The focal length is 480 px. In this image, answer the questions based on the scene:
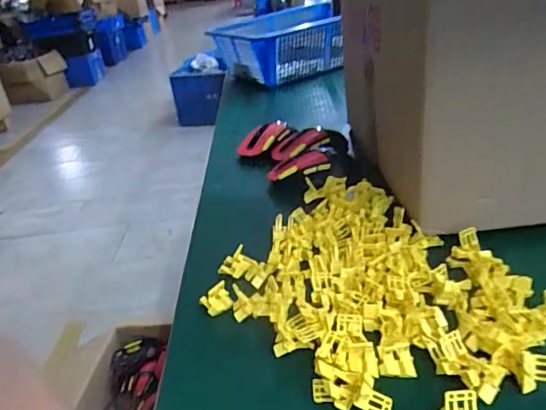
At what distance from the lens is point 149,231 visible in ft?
6.359

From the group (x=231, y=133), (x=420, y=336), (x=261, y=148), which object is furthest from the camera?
(x=231, y=133)

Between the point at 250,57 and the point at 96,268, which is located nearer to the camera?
the point at 250,57

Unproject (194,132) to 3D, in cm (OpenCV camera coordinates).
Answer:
(-44.9, -41.7, 272.3)

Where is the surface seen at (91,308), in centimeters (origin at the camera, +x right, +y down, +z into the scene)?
(-69.1, 39.4, 179.6)

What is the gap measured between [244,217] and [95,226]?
1.589 metres

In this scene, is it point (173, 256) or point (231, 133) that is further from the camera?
point (173, 256)

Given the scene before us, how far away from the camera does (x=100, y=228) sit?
199.4cm

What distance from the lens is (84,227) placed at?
2022mm

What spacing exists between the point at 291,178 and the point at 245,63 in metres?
0.627

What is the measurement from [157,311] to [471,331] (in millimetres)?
1507

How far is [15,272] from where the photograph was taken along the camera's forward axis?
6.425 feet

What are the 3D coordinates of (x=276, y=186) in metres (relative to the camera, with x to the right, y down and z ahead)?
(0.005, -0.024, 0.614)

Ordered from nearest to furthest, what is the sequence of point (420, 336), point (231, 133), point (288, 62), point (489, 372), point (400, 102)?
point (489, 372) → point (420, 336) → point (400, 102) → point (231, 133) → point (288, 62)

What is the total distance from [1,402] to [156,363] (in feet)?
2.782

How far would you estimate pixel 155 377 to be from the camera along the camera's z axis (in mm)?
1102

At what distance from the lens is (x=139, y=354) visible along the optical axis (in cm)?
113.8

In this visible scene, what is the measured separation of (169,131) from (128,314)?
1.427 m

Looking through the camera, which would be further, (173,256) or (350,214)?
(173,256)

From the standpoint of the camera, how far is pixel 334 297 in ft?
1.296

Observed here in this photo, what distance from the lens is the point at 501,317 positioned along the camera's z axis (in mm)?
363

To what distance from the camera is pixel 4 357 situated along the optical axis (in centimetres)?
33.4

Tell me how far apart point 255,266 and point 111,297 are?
4.868 feet
